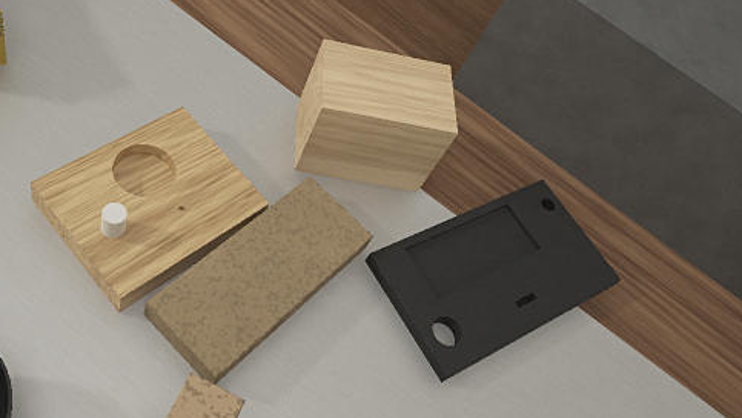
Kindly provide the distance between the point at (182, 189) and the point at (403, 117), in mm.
142 mm
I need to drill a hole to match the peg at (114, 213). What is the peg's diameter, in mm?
13 mm
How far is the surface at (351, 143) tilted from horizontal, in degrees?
90°
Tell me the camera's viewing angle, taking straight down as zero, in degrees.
37°
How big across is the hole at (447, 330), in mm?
19 mm
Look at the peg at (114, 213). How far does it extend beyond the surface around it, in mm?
16 mm
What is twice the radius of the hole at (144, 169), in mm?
38 mm
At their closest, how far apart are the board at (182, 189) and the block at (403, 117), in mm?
43 mm
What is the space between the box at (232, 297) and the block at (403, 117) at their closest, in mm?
15 mm
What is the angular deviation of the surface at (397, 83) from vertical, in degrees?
90°
